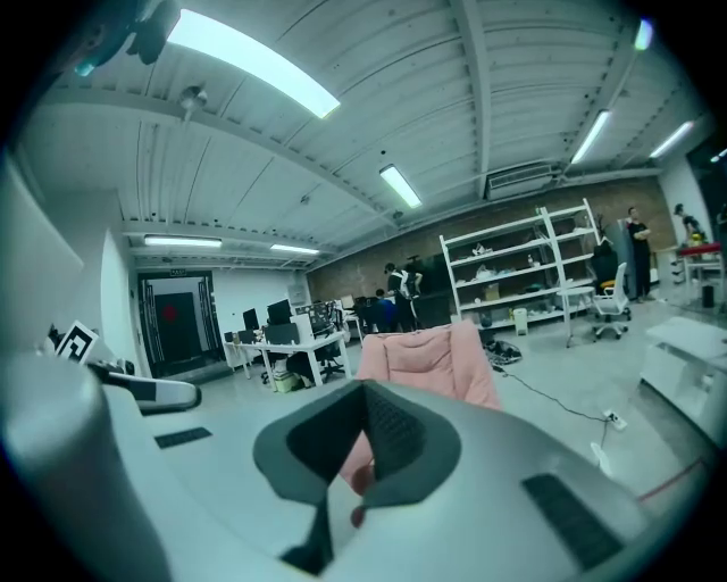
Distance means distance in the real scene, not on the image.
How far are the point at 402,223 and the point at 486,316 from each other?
268.1 centimetres

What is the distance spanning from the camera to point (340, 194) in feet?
8.206

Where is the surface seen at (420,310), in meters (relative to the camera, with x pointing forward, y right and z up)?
(2.443, 0.821, -0.254)

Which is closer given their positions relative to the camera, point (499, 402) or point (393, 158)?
point (499, 402)

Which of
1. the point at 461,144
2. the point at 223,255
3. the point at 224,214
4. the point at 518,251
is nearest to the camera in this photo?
the point at 461,144

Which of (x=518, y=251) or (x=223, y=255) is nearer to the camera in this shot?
(x=518, y=251)

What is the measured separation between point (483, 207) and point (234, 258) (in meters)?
5.665

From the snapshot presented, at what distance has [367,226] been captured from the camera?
388.8 centimetres

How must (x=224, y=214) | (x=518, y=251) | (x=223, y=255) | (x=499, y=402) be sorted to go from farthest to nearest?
(x=223, y=255), (x=518, y=251), (x=224, y=214), (x=499, y=402)

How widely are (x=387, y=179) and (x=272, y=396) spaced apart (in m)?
3.262

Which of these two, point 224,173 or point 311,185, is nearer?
point 224,173

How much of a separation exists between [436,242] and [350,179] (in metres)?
2.221

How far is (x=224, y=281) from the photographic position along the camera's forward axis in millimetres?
3518

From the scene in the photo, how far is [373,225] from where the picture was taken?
12.733 ft

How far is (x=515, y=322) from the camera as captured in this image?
7.232 ft

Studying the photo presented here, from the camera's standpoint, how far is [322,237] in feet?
12.967

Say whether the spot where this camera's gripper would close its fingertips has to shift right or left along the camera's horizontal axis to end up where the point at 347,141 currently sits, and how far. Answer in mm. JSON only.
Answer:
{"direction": "left", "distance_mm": 192}

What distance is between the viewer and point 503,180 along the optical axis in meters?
2.092

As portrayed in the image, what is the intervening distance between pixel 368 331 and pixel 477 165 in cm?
346.6

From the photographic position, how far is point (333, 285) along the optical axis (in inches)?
199.59

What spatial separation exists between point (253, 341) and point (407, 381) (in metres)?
2.467

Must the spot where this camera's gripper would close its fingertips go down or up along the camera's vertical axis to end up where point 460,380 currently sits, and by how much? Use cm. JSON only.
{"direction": "down", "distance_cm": 33.7}

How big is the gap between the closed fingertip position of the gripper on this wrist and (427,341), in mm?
829

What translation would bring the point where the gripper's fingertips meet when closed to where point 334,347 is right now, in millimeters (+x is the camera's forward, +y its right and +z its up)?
(2198, -418, -694)

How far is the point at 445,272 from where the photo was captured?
3058 mm

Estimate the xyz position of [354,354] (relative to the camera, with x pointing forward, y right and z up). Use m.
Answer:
(3.469, -0.211, -1.266)

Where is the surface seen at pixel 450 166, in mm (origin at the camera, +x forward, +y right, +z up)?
(2130, 1320, 1969)
